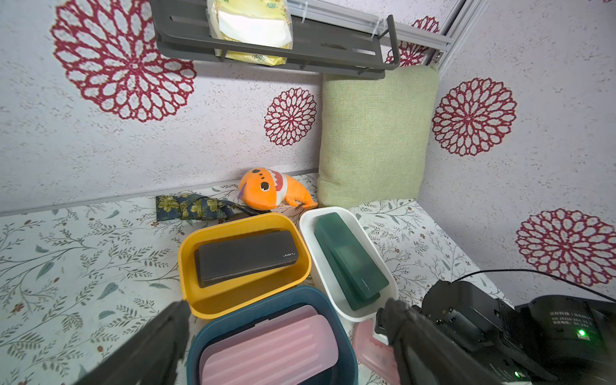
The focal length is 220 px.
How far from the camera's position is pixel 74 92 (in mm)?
377

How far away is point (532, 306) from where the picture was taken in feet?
0.831

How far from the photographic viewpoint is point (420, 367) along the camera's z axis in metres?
0.073

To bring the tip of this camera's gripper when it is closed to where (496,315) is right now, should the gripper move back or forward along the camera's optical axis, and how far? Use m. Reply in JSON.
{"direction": "forward", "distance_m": 0.151}

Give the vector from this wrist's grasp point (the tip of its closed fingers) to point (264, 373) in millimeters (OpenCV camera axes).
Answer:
(-40, 194, 212)

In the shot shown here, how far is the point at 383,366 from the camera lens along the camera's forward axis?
15.15 inches

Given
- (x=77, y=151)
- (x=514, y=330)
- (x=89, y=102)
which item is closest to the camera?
(x=514, y=330)

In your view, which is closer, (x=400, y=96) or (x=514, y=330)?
(x=514, y=330)

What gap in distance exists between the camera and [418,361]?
2.94 inches

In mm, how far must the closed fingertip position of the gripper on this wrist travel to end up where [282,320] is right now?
330

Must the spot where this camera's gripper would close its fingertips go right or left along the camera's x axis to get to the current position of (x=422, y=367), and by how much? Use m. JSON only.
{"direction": "right", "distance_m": 0.043}

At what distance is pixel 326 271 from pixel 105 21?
23.23 inches

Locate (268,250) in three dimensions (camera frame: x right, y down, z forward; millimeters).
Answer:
(-51, 114, 440)

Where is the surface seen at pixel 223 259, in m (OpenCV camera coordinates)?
(-0.132, 0.122, 0.407)

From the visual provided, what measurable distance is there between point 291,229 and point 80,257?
1.337 feet

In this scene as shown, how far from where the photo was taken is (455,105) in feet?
2.208

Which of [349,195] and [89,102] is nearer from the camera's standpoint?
[89,102]

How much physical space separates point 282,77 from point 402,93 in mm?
321

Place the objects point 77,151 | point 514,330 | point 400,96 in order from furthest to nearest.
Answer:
point 400,96 > point 77,151 > point 514,330

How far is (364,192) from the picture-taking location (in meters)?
0.613

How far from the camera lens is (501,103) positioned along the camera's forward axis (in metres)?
0.579

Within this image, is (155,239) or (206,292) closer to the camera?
(206,292)

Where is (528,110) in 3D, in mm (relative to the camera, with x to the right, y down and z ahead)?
(590, -188, 538)

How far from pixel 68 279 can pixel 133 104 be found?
0.322m

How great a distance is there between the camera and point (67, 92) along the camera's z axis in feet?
1.224

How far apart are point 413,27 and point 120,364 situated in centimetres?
75.1

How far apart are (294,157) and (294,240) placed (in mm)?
318
